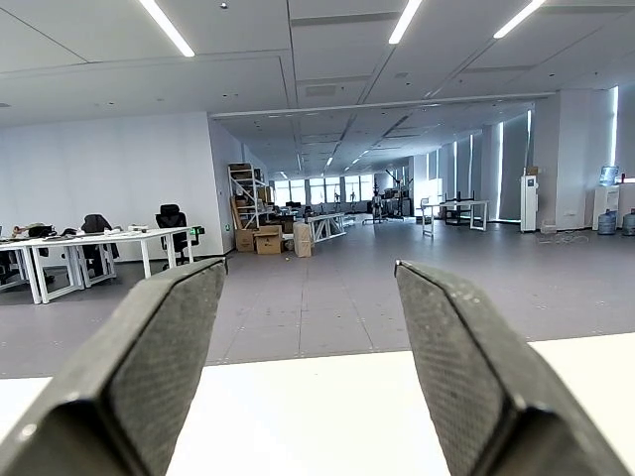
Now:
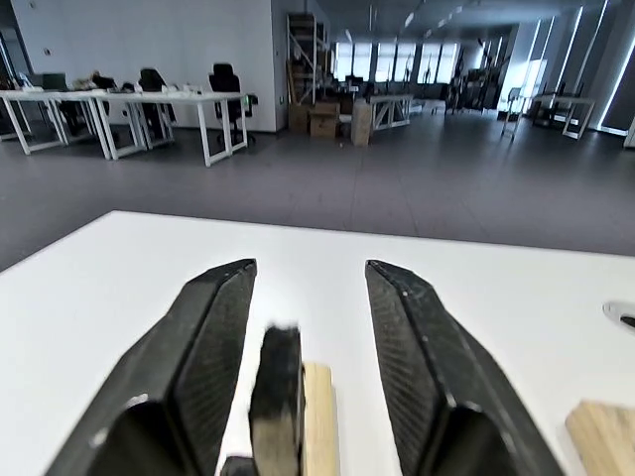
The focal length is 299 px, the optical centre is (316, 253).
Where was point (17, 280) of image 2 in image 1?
out of view
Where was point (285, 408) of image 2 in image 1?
moved
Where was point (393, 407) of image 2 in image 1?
on the gripper
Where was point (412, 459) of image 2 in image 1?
on the gripper
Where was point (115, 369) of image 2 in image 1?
on the gripper
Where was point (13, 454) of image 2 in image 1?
out of view
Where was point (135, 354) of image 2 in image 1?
on the gripper
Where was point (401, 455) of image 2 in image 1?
on the gripper
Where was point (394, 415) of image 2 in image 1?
on the gripper
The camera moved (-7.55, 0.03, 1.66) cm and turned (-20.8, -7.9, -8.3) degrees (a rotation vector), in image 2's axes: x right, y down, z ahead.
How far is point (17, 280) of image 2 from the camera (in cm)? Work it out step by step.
Same point in image 1: out of view, so can't triangulate
Depth by eye ≈ 37.5 cm
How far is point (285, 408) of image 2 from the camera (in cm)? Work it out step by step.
Same point in image 1: it moved, so can't triangulate
Depth by eye ≈ 8.5 cm
